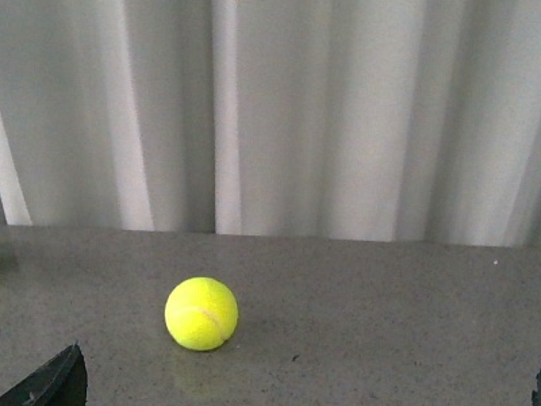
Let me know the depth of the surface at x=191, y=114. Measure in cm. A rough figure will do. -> 65 centimetres
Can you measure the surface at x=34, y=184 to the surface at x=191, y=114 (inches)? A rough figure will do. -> 9 inches
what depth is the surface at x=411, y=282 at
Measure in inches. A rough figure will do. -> 24 inches
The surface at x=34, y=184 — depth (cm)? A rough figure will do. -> 67 centimetres
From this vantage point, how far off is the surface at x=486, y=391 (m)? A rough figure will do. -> 0.46 metres
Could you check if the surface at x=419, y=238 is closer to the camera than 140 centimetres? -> yes
